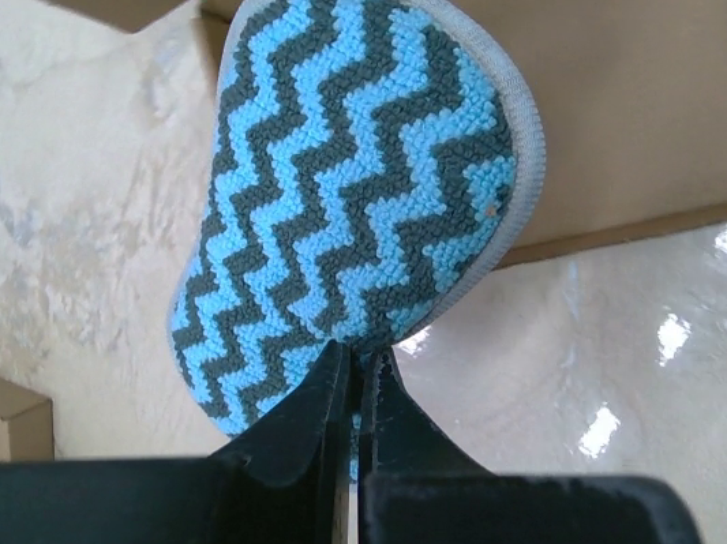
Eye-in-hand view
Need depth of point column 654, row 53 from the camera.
182 mm

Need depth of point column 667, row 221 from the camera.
184 mm

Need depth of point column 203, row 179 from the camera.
276 mm

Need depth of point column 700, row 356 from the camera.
195 mm

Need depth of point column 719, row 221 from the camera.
169 mm

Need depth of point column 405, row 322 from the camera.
133 mm

